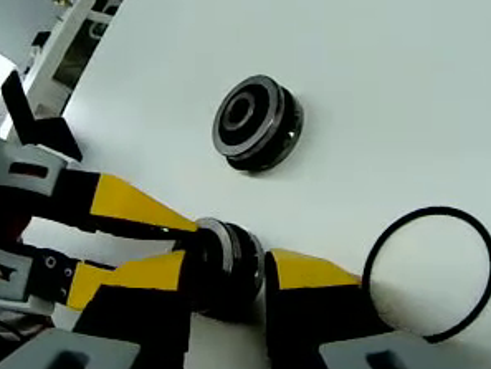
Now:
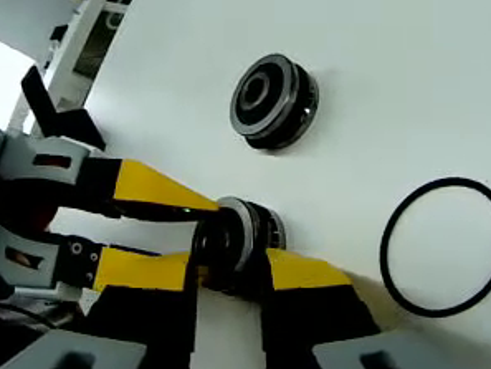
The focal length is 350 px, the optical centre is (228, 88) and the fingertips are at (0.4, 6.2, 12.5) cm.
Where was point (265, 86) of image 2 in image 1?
[250, 107]
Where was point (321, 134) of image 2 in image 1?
[304, 158]
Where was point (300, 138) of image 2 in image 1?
[282, 160]
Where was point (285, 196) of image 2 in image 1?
[265, 218]
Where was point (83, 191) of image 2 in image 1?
[59, 202]
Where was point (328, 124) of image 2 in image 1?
[311, 148]
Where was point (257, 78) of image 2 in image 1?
[242, 98]
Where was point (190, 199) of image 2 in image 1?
[169, 218]
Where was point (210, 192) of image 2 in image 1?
[188, 212]
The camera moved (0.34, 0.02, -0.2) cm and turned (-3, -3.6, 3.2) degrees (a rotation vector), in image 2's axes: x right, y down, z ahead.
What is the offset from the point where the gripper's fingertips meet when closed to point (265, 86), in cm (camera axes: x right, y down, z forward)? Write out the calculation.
Match in image 1: (250, 107)
Lens distortion: small
With the camera's turn undone = (250, 107) rotated by (3, 3.6, -3.2) degrees = (273, 87)
Parallax in x = 273 − 265 = 8 px, too small to triangulate
Depth ≈ 15.6 cm
Right of the camera = (x − centre x) × depth / focal length = (265 − 228) × 15.6 / 350 = 1.6 cm
Down from the camera = (y − centre y) × depth / focal length = (86 − 88) × 15.6 / 350 = -0.1 cm
Offset = (right, down, depth) − fingertips = (1.6, -0.1, 15.6) − (0.4, 6.2, 12.5) = (1.2, -6.3, 3.1) cm
Would closing now pinch that exact spot? no
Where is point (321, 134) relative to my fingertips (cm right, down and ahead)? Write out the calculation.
Match in image 1: (304, 158)
Lens distortion: small
With the camera's turn undone = (304, 158) rotated by (3, 3.6, -3.2) degrees = (330, 135)
Parallax in x = 330 − 321 = 9 px, too small to triangulate
Depth ≈ 14.6 cm
Right of the camera = (x − centre x) × depth / focal length = (321 − 228) × 14.6 / 350 = 3.9 cm
Down from the camera = (y − centre y) × depth / focal length = (134 − 88) × 14.6 / 350 = 1.9 cm
Offset = (right, down, depth) − fingertips = (3.9, 1.9, 14.6) − (0.4, 6.2, 12.5) = (3.5, -4.3, 2.1) cm
Would closing now pinch that exact spot? no
